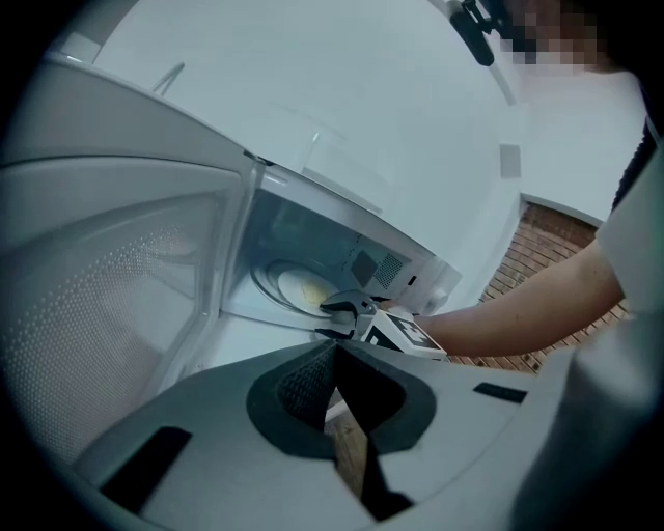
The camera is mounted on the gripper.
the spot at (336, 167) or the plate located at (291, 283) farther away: the spot at (336, 167)
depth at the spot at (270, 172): 153 mm
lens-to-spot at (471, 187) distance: 624 mm
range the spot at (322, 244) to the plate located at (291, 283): 201 mm
